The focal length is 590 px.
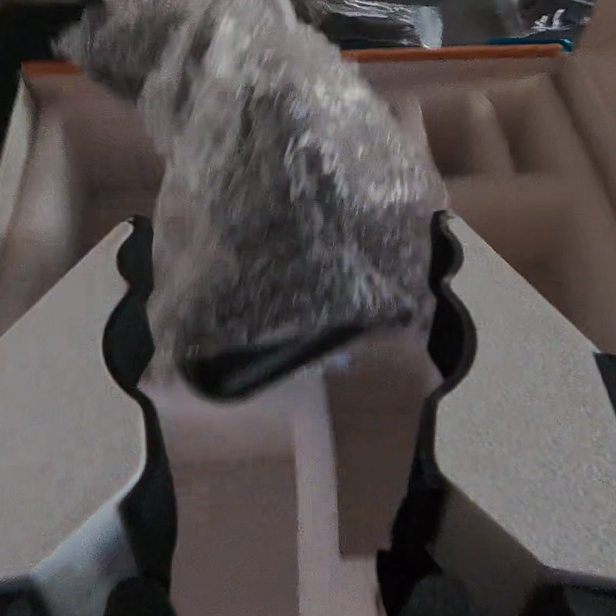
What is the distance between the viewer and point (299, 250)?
0.522ft

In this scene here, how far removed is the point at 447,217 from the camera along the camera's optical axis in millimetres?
127

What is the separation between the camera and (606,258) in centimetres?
26.1

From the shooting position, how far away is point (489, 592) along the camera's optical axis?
0.231 feet

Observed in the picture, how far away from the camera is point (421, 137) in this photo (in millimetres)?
295

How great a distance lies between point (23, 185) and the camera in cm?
27.7

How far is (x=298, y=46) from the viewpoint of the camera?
0.545 feet

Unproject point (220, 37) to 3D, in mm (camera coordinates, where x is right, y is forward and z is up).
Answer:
(-25, 161, 77)

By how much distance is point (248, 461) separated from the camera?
270 mm

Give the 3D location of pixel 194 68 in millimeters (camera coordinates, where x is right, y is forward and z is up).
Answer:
(-33, 163, 69)

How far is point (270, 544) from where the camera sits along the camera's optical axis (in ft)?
0.849

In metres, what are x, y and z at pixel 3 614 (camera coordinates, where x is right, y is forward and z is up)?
(-0.030, 0.060, -0.030)
